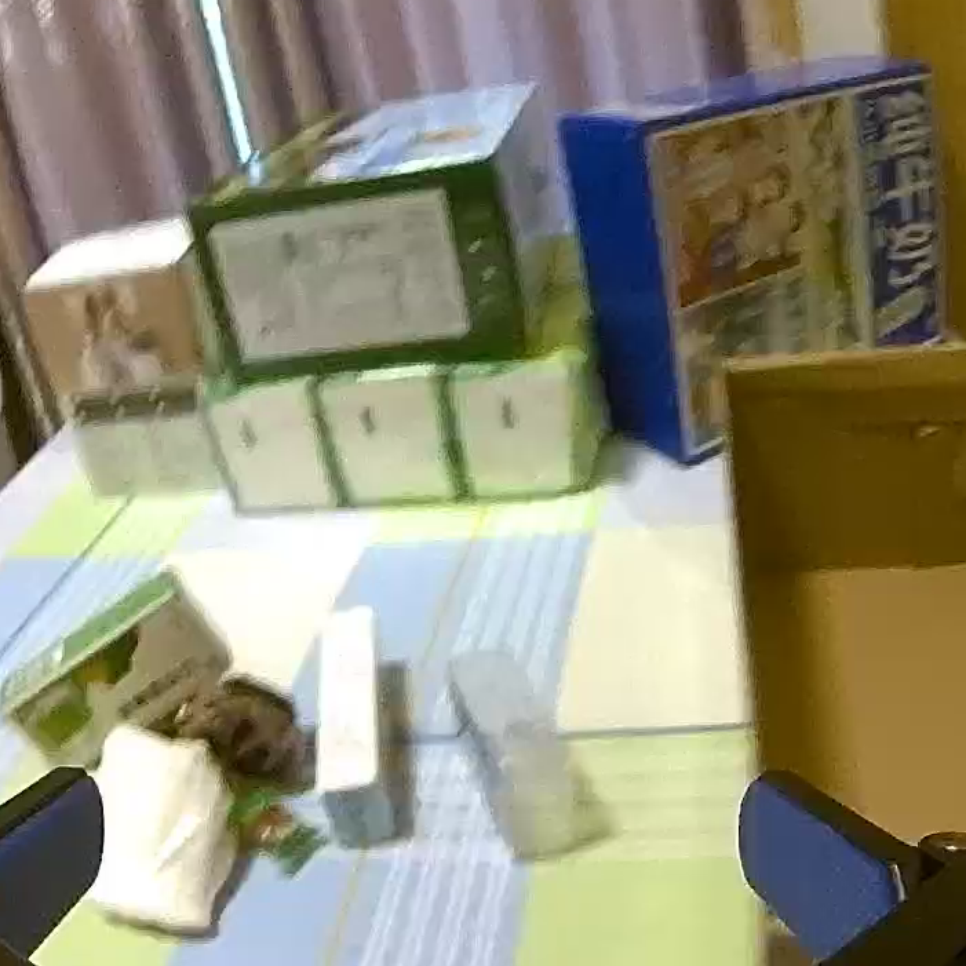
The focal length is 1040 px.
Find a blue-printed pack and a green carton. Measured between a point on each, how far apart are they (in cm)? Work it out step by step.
Blue-printed pack: at (518, 753), depth ≈ 40.7 cm
Green carton: at (116, 667), depth ≈ 51.0 cm
Difference across the image ≈ 19.6 cm
Depth difference = 51.0 - 40.7 = 10.3 cm
Distance = √(difference across the image² + depth difference²) = √(19.6² + 10.3²) = 22.1 cm
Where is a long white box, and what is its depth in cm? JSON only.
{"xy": [353, 724], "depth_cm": 46.1}
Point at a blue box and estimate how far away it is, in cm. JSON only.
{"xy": [784, 240], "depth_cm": 62.7}
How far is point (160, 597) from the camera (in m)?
0.508
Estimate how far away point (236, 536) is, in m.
0.701
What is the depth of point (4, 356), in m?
1.777
